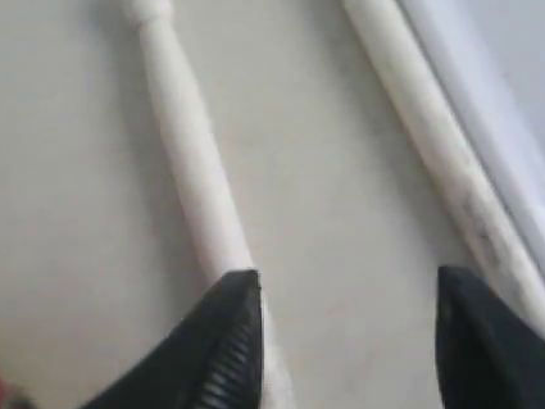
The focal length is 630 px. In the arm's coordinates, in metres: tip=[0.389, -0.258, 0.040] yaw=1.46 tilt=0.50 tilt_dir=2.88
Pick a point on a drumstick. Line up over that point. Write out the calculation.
Drumstick: pixel (494, 241)
Spot straight below the gripper: (330, 285)
Error right in the image ≈ 0.046 m
Error up in the image ≈ 0.013 m
Image right, in the arm's axes = (cos(yaw), sin(yaw)) = (cos(1.46), sin(1.46)) = (0.111, 0.994)
Image up, in the arm's axes = (-sin(yaw), cos(yaw)) = (-0.994, 0.111)
Move = error right × image right + error up × image up = 0.046 × (0.111, 0.994) + 0.013 × (-0.994, 0.111) = (-0.008, 0.047) m
Goal = tip + move = (0.389, -0.258) + (-0.008, 0.047) = (0.381, -0.211) m
Distance to move = √((-0.008)² + 0.047²) = 0.048 m
Lined up before moving (within 0.02 m)? 0.048 ≥ 0.02, so no
